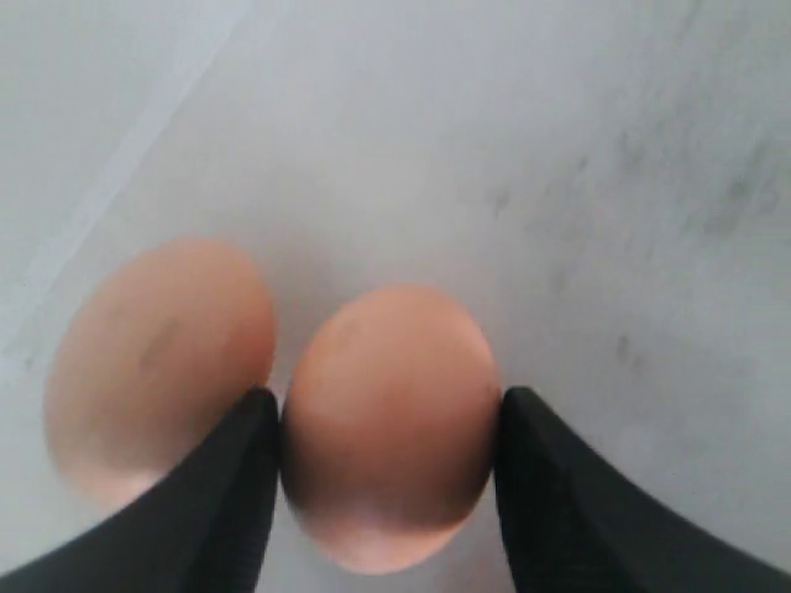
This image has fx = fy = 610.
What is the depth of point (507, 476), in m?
0.111
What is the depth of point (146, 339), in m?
0.114
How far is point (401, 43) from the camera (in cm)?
13.1
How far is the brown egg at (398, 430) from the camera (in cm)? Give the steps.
Actual span: about 3.7 cm
Edges: (285, 414), (492, 444)
Span in the image = sqrt((492 - 285)^2 + (444 - 414)^2) = 209 px
Distance from the camera = focal length * actual span / span in the image = 610 * 3.7 / 209 = 10.8 cm
